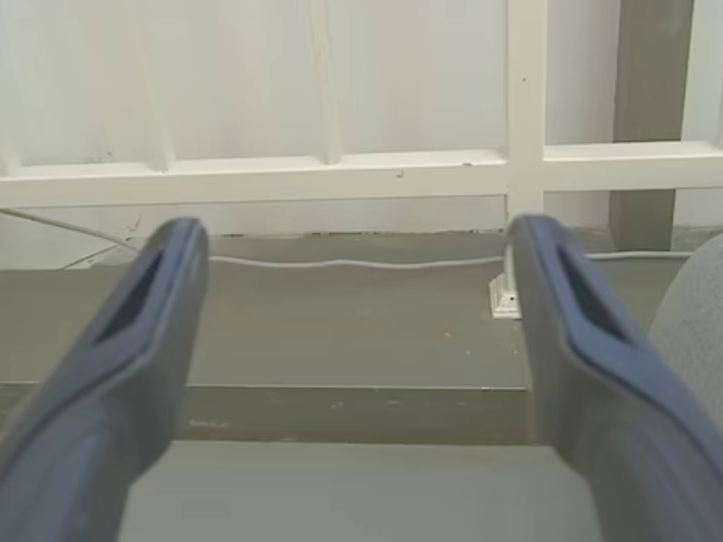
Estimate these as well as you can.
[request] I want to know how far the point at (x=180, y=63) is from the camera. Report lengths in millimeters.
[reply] 1015 mm
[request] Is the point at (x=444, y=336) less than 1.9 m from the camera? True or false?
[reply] True
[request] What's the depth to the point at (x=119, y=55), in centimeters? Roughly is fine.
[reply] 102 cm
